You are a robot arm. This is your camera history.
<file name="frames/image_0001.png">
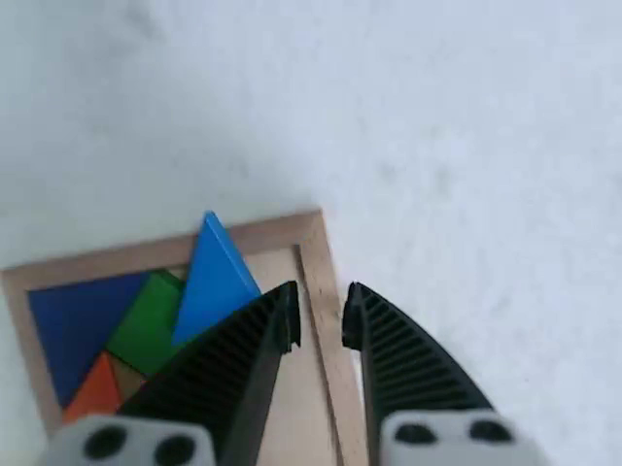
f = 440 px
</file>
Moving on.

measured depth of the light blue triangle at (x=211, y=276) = 16 cm.
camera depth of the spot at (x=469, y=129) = 14 cm.
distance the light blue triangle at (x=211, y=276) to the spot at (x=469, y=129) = 10 cm.
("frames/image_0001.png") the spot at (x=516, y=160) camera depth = 15 cm.
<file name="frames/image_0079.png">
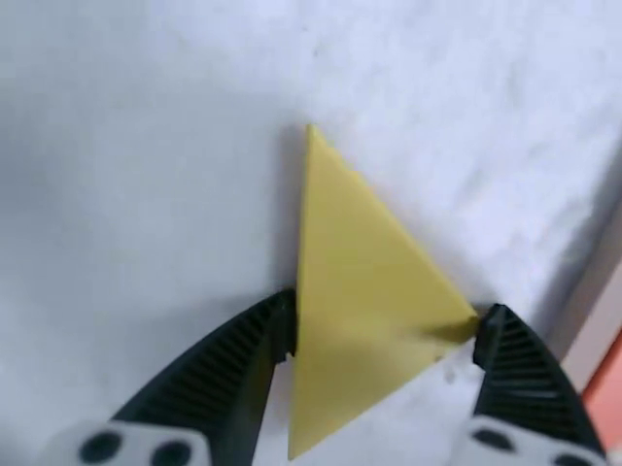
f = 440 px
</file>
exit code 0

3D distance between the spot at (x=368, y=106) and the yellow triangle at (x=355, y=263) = 4 cm.
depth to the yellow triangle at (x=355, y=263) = 11 cm.
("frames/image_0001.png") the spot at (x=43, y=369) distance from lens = 17 cm.
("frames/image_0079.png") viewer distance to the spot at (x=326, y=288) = 12 cm.
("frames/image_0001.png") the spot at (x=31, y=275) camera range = 16 cm.
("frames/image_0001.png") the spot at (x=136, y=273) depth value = 16 cm.
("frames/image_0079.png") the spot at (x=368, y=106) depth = 10 cm.
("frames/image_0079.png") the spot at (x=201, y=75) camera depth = 10 cm.
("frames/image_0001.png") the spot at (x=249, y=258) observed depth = 16 cm.
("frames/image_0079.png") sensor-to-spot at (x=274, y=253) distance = 12 cm.
